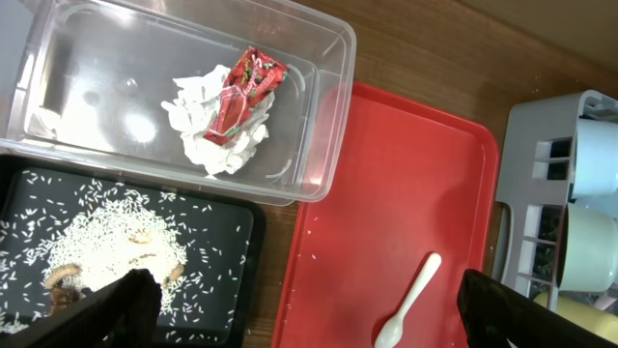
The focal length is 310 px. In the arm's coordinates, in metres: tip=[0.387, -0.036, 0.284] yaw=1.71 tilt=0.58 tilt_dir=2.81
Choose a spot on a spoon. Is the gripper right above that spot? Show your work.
Spoon: at (409, 302)
Where the gripper would land: (237, 215)
Gap right in the picture ≈ 0.237 m
Gap up in the picture ≈ -0.122 m
Picture right, in the arm's axes = (cos(yaw), sin(yaw)) = (cos(1.71), sin(1.71)) = (-0.139, 0.990)
Picture up, in the arm's axes = (-sin(yaw), cos(yaw)) = (-0.990, -0.139)
Move = gap right * picture right + gap up * picture up = 0.237 * (-0.139, 0.990) + (-0.122) * (-0.990, -0.139) = (0.088, 0.252) m
New position = tip + move = (0.387, -0.036) + (0.088, 0.252) = (0.475, 0.216) m
Distance to move = sqrt(0.088^2 + 0.252^2) = 0.267 m
Lined up (within 0.02 m)? 0.267 >= 0.02, so no
